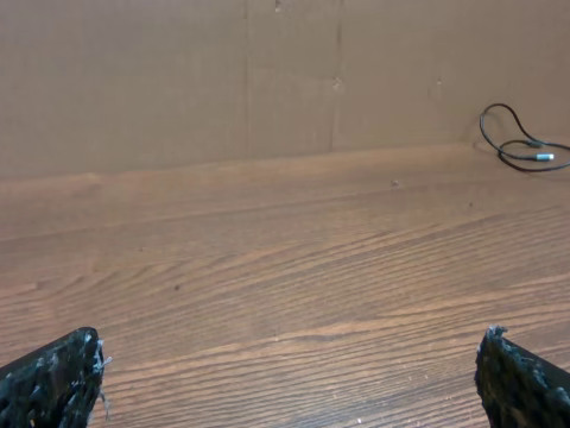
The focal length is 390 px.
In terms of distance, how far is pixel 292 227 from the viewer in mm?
456

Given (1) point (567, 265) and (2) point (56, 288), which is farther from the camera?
(1) point (567, 265)

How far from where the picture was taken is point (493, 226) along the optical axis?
18.40 inches

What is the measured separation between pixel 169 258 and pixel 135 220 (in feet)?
0.30

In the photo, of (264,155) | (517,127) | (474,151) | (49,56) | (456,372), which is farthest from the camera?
(517,127)

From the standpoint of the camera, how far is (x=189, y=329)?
0.32 meters

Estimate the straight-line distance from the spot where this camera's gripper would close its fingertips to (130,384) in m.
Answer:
0.23

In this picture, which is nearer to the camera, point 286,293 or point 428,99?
point 286,293

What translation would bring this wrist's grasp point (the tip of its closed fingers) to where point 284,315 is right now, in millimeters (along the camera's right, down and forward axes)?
(-2, 54, 239)

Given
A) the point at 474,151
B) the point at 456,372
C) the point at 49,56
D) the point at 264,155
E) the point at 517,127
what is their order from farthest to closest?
the point at 517,127
the point at 474,151
the point at 264,155
the point at 49,56
the point at 456,372

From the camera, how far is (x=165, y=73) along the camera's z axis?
0.55 metres

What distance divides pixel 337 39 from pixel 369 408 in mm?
517

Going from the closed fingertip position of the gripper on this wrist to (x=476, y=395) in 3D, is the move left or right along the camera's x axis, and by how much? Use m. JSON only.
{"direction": "right", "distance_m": 0.135}

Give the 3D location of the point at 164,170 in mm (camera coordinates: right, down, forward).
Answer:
(-183, -66, 591)

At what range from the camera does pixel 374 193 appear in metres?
0.54

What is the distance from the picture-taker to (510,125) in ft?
2.48

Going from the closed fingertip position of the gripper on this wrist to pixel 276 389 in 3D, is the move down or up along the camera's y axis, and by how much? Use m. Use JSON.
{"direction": "down", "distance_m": 0.090}

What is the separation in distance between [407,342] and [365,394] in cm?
6.3

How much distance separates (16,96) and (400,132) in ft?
1.95

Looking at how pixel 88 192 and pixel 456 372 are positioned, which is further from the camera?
pixel 88 192

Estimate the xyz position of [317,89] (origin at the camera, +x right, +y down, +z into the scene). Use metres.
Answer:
(0.053, -0.199, 0.617)

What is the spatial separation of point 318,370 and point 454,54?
0.59 m

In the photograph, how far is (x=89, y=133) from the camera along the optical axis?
1.825 ft

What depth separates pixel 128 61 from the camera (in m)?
0.53

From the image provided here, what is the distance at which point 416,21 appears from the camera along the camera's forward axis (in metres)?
0.61

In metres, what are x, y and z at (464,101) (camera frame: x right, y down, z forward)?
(0.333, -0.207, 0.702)

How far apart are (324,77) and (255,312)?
0.42m
